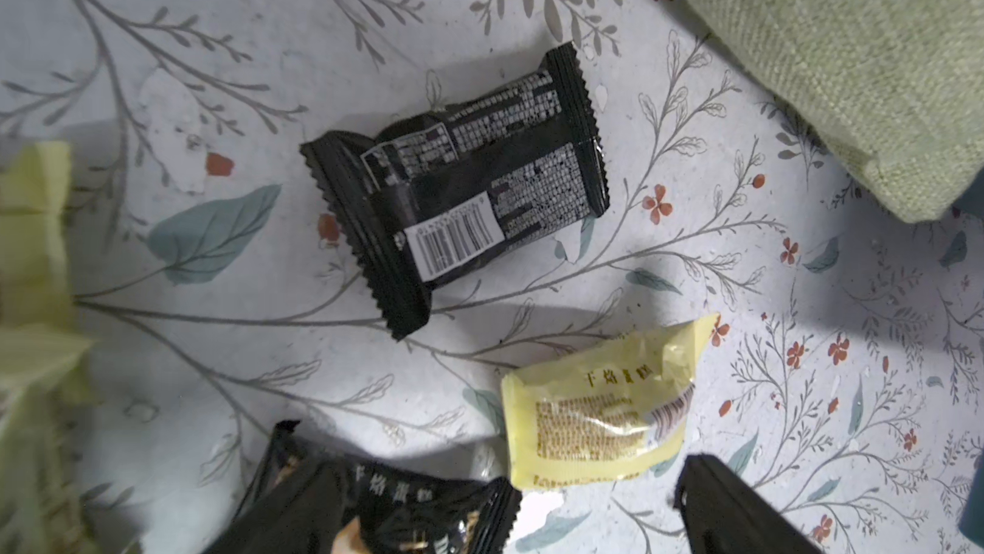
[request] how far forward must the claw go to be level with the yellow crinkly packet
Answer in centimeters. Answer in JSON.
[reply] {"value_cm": 3}
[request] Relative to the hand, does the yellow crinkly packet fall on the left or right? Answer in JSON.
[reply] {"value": "right"}
